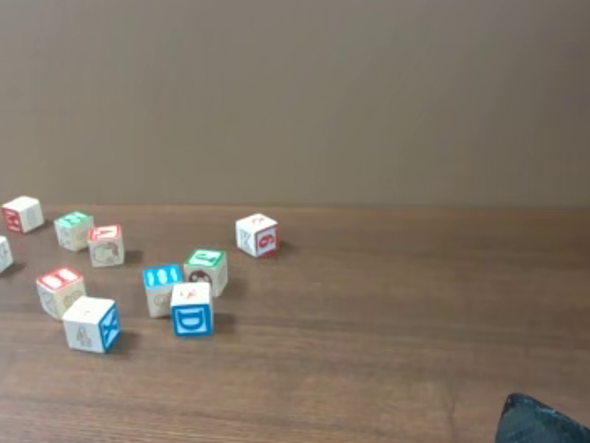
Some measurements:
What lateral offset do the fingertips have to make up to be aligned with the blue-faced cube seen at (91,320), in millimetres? 107 millimetres left.
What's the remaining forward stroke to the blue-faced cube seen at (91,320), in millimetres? 257 millimetres.
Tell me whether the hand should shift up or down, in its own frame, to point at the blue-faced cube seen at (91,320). Down.
